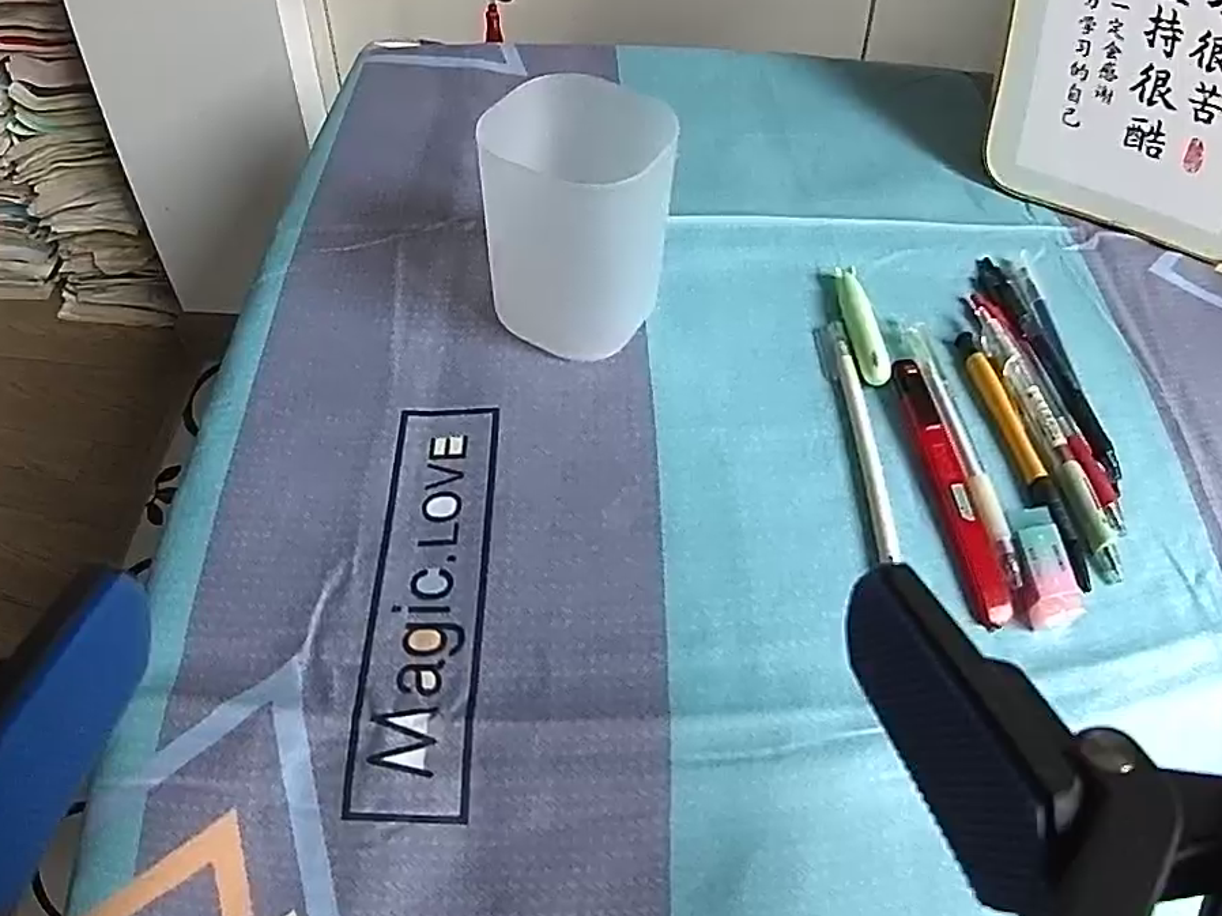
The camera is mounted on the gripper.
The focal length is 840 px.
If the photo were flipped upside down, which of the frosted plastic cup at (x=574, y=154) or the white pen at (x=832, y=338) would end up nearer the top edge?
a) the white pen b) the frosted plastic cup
a) the white pen
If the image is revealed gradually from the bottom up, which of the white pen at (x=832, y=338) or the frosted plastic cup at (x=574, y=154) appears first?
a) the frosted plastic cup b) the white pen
b) the white pen
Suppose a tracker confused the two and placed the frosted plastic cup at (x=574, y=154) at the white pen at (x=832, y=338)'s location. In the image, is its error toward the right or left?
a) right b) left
a) right
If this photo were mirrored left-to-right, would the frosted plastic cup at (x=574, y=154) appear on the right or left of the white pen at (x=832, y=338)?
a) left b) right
b) right
